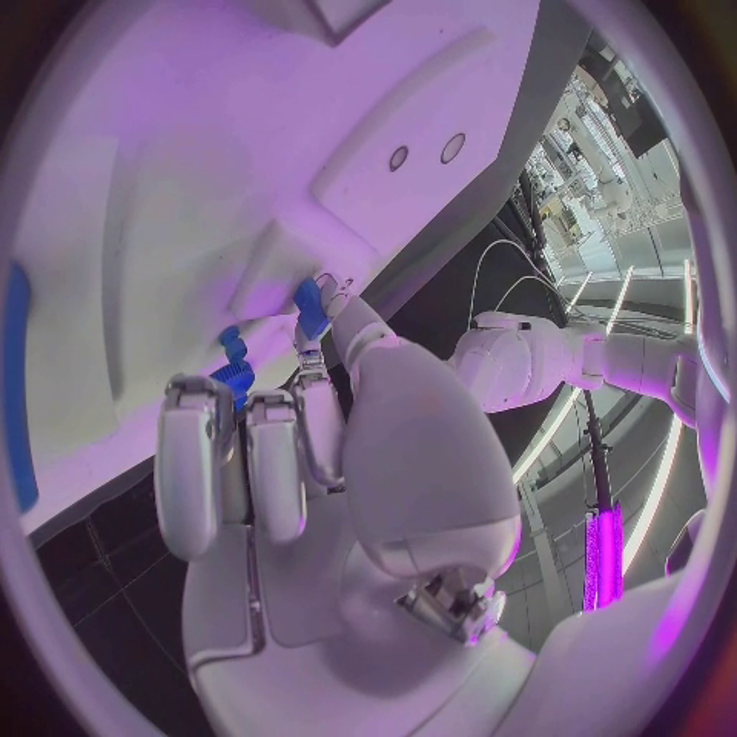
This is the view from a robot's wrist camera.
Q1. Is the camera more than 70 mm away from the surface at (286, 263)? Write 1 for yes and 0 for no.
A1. 1

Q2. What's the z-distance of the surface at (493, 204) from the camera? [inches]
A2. 13.3

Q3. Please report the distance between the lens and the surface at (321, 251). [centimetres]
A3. 11.6

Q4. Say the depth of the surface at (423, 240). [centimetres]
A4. 24.0

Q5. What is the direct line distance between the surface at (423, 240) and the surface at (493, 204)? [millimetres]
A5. 272

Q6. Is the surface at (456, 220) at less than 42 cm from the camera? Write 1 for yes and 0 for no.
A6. 1

